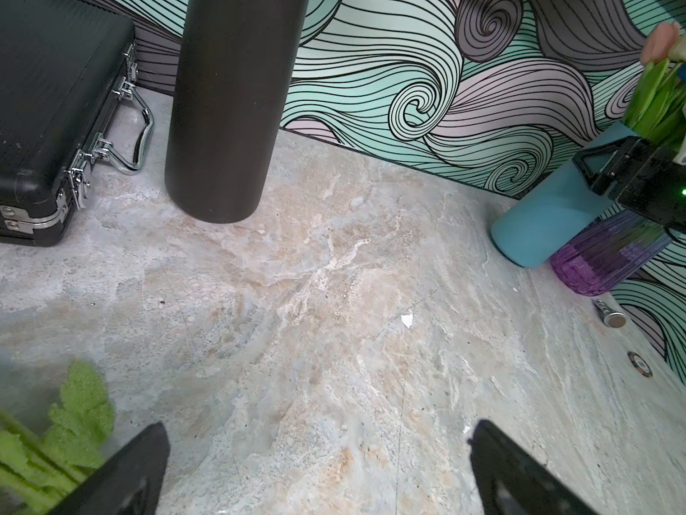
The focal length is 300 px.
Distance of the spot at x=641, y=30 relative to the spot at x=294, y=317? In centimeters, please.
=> Around 74.7 cm.
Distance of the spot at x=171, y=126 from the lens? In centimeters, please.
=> I'd say 26.3 cm.
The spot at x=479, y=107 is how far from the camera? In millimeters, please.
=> Depth: 609 mm.
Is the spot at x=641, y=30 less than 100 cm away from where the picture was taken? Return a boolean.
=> true
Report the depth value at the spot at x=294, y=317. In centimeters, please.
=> 29.6 cm from the camera.
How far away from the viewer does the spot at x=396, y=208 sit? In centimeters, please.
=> It's 49.8 cm away.
